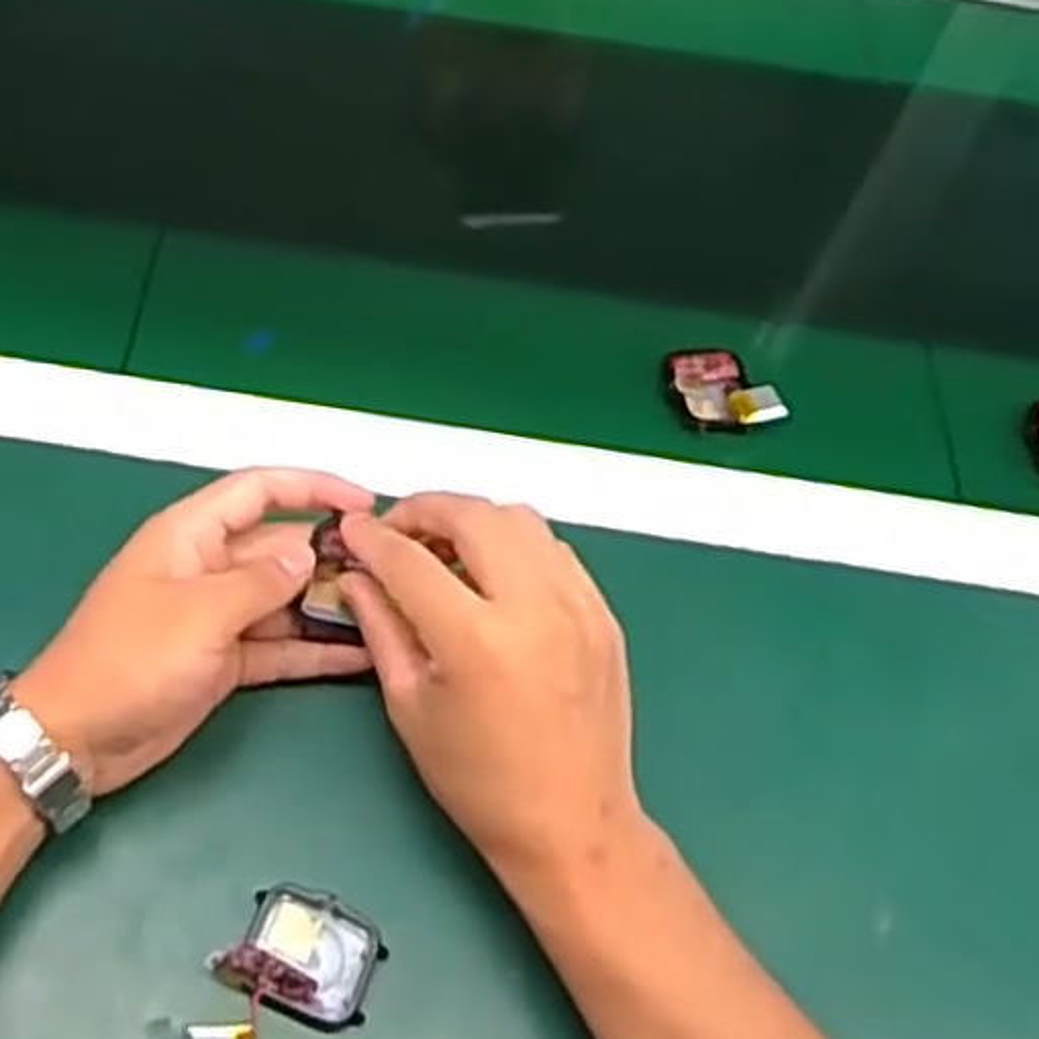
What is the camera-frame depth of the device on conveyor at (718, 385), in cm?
59.9
